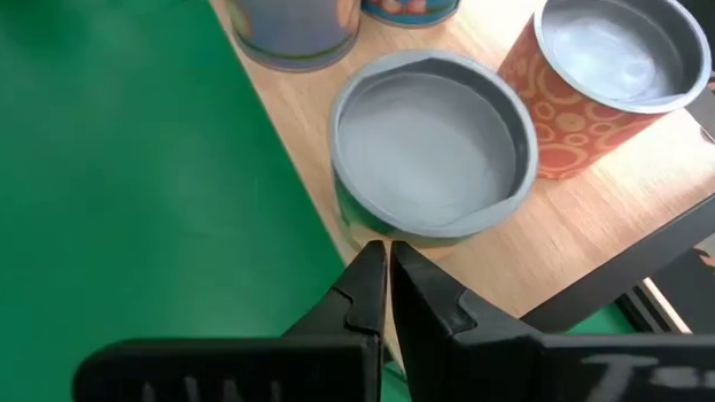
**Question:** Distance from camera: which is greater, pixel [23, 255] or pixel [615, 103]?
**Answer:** Pixel [23, 255]

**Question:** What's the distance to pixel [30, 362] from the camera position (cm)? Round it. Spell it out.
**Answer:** Twenty-six centimetres

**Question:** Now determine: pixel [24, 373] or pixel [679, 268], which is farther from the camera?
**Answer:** Pixel [679, 268]

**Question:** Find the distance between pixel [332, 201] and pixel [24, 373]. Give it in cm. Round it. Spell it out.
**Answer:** Twenty-seven centimetres

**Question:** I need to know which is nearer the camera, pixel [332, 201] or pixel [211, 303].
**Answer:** Pixel [332, 201]

